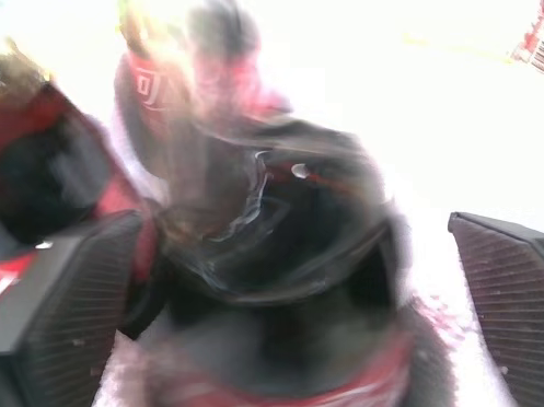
Q: Camera-to-point (478, 179) range?
A: Its depth is about 134 mm.
Q: Of point (83, 292) and point (542, 111), which sits deeper in the scene?
A: Farther: point (542, 111)
Q: Camera distance of point (461, 163)?
A: Around 141 mm.
